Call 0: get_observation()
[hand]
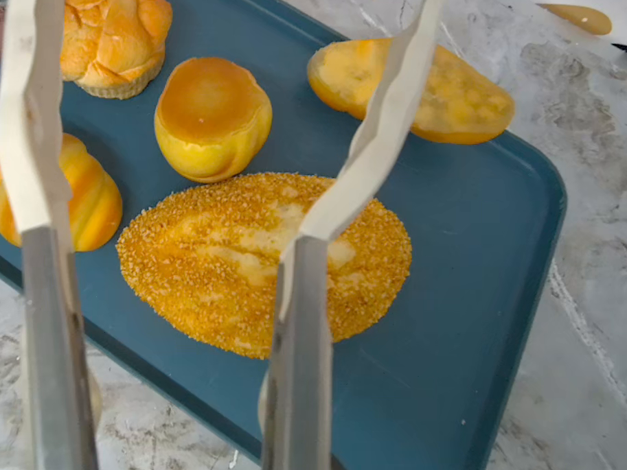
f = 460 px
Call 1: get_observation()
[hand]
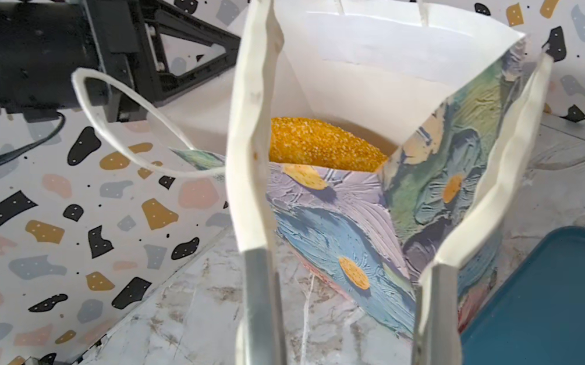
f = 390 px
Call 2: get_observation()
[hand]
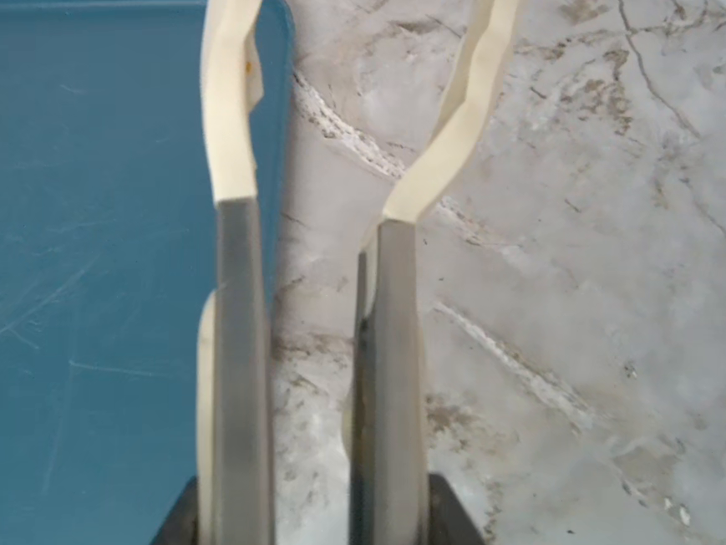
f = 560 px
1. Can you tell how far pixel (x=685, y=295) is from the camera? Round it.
Approximately 24cm
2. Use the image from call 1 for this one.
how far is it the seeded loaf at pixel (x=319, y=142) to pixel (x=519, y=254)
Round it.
Approximately 25cm
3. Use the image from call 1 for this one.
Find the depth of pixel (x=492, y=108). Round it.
Approximately 22cm
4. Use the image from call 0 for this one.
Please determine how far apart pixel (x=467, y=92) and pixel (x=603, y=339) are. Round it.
Approximately 18cm
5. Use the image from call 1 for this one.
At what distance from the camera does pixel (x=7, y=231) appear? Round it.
Approximately 54cm
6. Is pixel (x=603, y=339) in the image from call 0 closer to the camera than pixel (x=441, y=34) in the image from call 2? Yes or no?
No
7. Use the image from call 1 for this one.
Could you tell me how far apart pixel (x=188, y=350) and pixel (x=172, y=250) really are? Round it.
Approximately 20cm
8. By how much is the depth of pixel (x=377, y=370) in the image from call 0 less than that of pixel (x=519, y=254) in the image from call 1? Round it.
8cm
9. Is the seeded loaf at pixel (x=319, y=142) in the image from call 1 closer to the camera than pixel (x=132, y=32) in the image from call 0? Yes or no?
No
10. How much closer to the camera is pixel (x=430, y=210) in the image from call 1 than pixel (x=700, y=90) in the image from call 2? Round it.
4cm
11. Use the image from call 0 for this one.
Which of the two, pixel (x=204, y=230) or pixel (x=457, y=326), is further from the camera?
Pixel (x=457, y=326)
